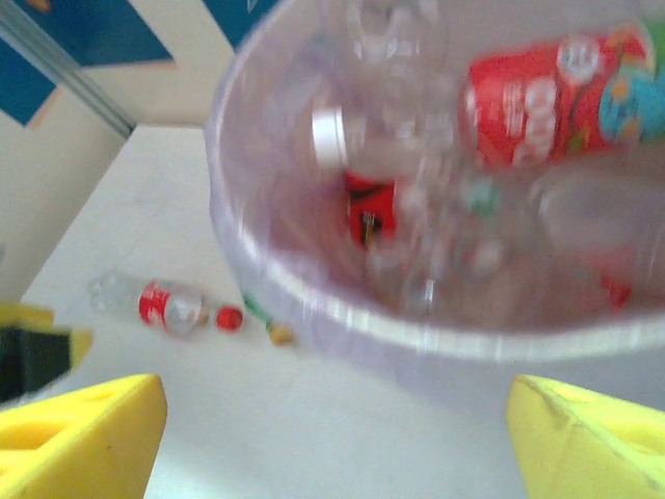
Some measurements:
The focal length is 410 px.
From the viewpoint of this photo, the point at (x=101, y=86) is 76.6 cm away.
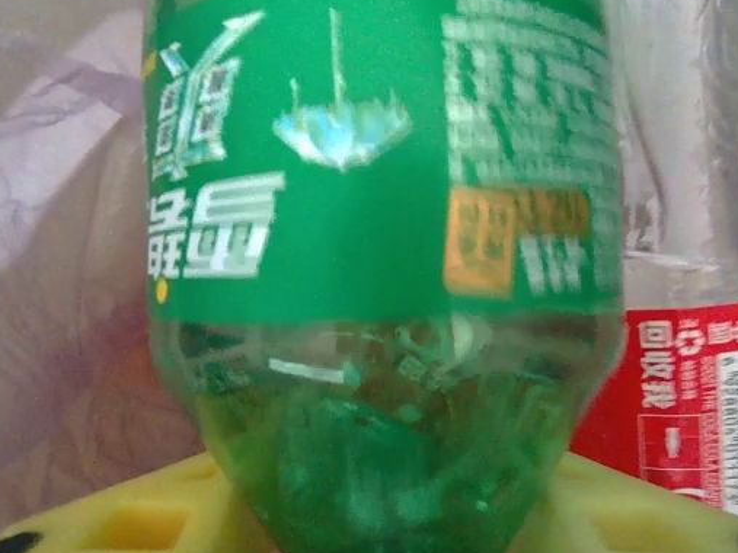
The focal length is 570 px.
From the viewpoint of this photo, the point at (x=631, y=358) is 10.6 cm away.
